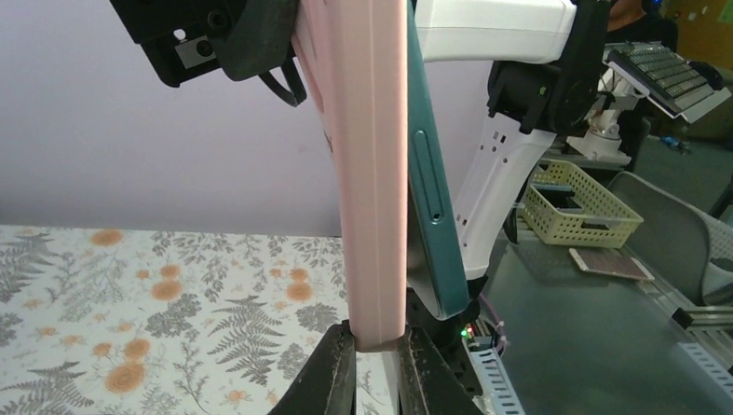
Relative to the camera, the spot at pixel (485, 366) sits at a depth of 57 cm.
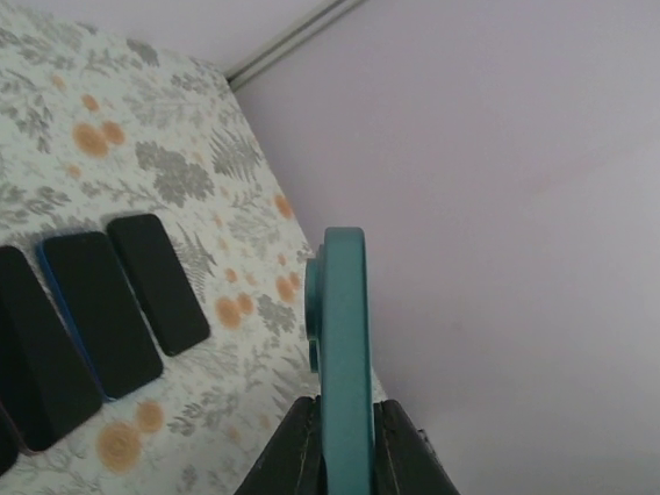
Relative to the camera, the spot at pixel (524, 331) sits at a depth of 83 cm.
